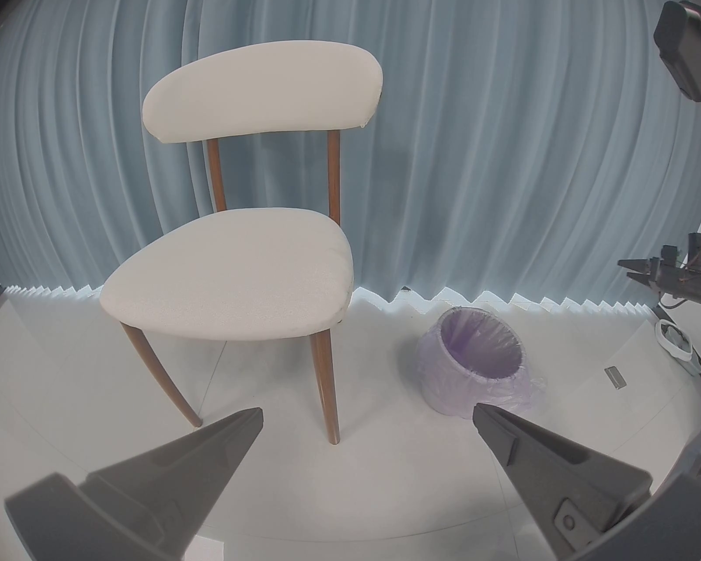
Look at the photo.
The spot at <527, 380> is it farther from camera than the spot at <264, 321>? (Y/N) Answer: Y
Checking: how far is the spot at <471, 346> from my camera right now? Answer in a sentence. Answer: The range from the camera to the spot at <471, 346> is 56.2 cm.
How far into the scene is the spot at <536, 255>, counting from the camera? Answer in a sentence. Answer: The spot at <536, 255> is at a depth of 79.2 cm.
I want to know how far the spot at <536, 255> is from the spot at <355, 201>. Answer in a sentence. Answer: The 3D distance between the spot at <536, 255> and the spot at <355, 201> comes to 79.8 cm.
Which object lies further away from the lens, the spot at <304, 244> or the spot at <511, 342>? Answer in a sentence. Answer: Between the spot at <511, 342> and the spot at <304, 244>, the one that lies farther from the camera is the spot at <511, 342>.
